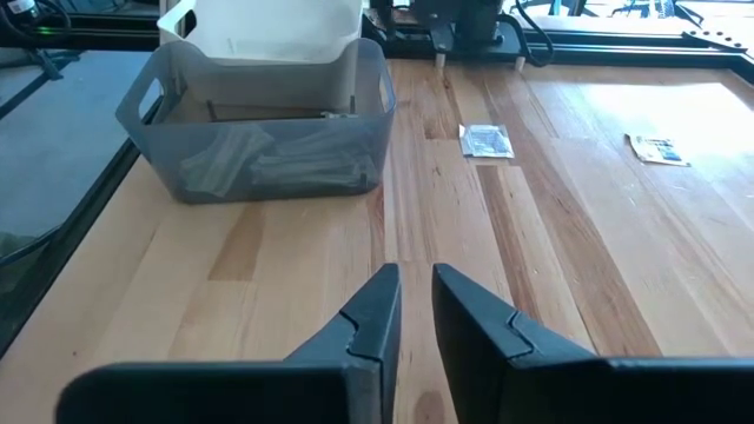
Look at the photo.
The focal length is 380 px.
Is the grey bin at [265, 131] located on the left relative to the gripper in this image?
yes
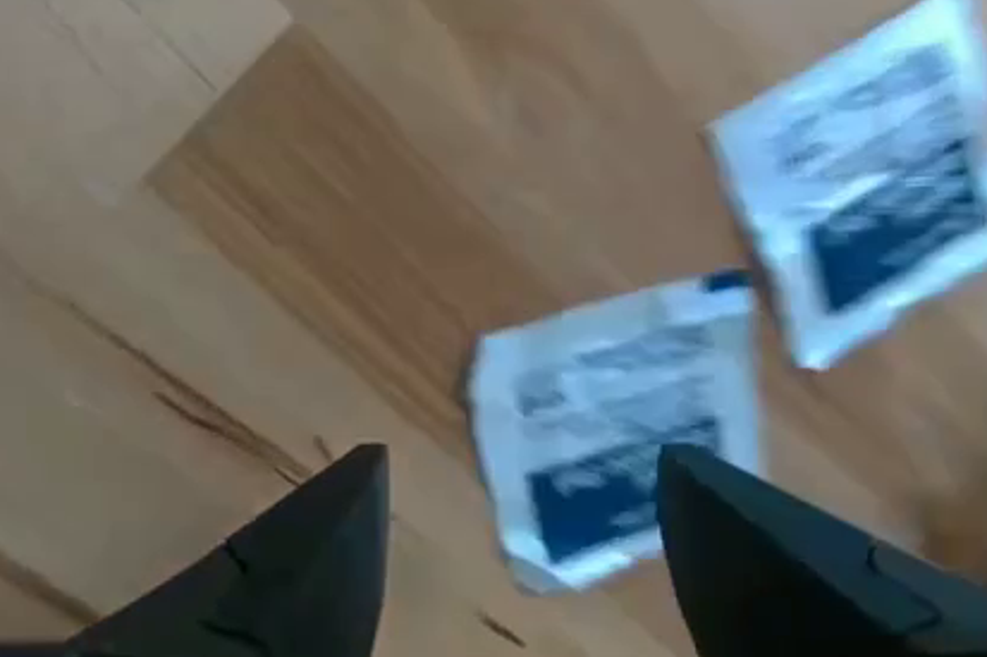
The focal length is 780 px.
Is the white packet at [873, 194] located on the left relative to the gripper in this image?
no
